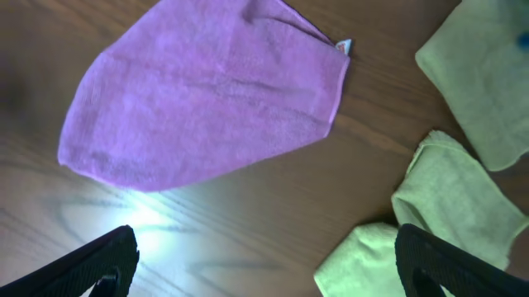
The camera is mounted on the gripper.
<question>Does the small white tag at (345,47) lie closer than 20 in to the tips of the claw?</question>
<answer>yes</answer>
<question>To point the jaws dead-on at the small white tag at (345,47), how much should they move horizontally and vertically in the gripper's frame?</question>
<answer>right 3.7 in / up 1.9 in</answer>
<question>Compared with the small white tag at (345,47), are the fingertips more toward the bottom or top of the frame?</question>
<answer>bottom</answer>
